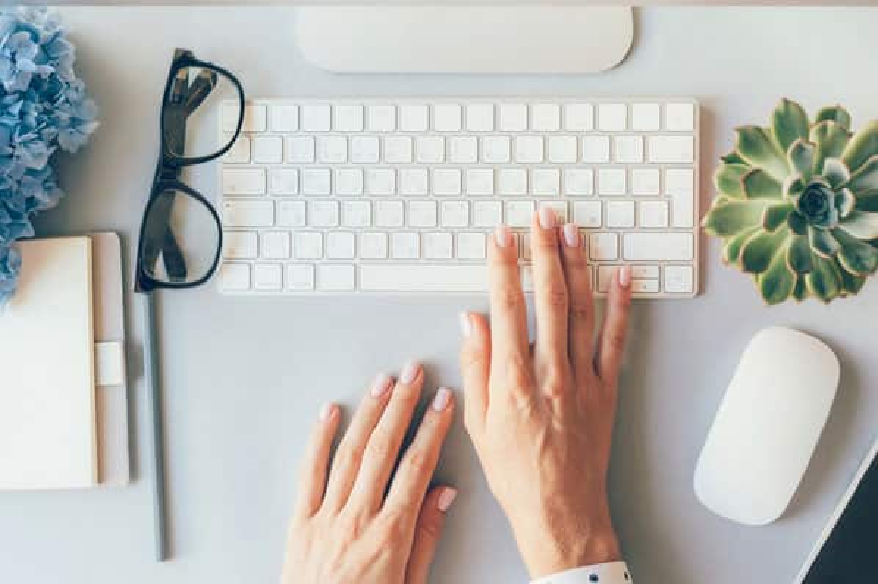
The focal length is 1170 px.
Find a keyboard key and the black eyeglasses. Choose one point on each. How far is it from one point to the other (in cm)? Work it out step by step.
Keyboard key: at (658, 247), depth ≈ 68.0 cm
Black eyeglasses: at (173, 201), depth ≈ 69.2 cm
Difference across the image ≈ 28.7 cm
Depth difference = 69.2 - 68.0 = 1.2 cm
Total distance = sqrt(difference across the image^2 + depth difference^2) = sqrt(28.7^2 + 1.2^2) = 28.7 cm
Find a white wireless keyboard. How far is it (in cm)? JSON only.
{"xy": [452, 191], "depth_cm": 68.1}
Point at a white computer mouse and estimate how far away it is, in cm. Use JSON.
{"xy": [767, 426], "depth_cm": 66.5}
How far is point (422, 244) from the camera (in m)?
0.68
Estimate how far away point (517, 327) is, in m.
0.68
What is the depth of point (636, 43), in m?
0.68
